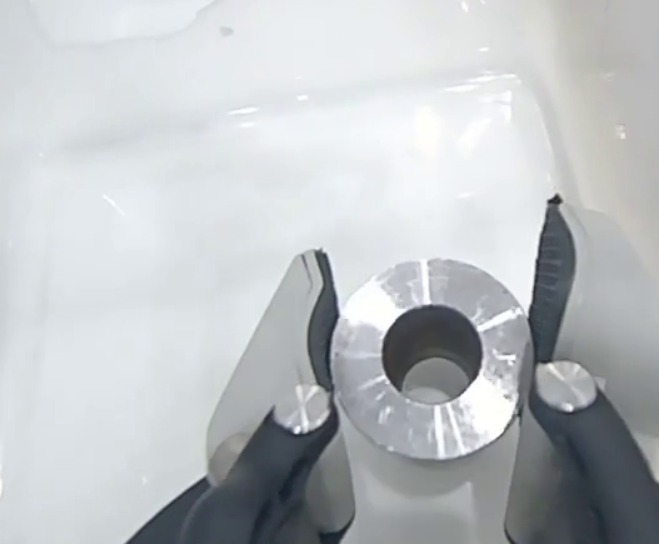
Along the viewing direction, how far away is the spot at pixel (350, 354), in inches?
That's 4.4 in.
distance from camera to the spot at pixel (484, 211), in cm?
17.3 cm.
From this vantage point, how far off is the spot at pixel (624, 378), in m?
About 0.091 m.
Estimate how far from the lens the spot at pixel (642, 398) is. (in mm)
Its depth is about 91 mm.
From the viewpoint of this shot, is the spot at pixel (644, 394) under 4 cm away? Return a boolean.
False
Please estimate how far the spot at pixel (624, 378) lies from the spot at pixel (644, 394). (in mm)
Estimated: 4 mm.
